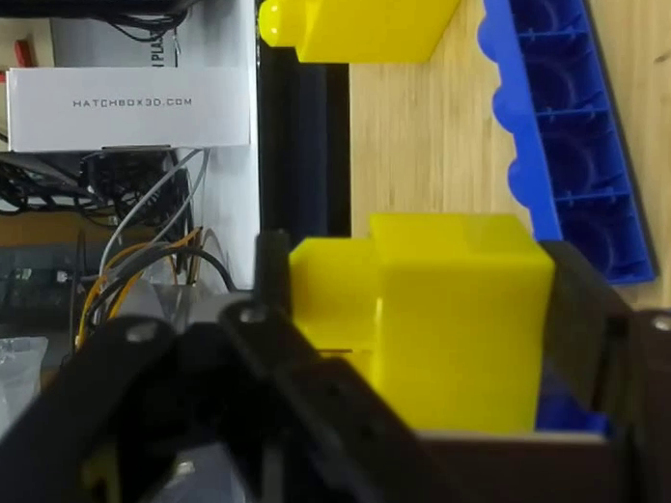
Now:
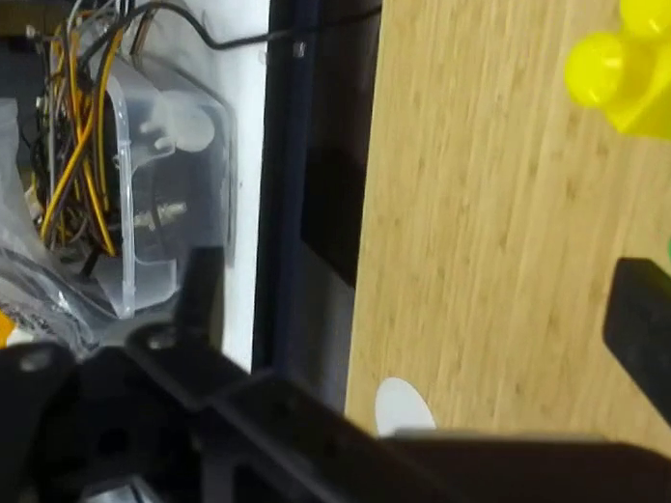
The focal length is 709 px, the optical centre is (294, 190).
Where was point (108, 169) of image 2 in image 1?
hidden
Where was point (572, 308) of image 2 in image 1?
out of view
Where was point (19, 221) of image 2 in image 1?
hidden
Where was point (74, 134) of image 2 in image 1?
hidden
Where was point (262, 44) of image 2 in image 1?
hidden
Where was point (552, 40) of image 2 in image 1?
hidden
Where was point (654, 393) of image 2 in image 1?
on the gripper
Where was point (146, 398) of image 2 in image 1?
on the gripper
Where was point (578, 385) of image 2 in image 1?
out of view
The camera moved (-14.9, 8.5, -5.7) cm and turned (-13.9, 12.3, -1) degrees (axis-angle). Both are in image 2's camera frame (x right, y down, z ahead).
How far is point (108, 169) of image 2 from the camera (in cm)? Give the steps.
Same point in image 1: hidden, so can't triangulate
Depth by eye ~ 76.8 cm
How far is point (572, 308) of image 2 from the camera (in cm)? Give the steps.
Same point in image 1: out of view, so can't triangulate
Depth by eye ~ 44.4 cm
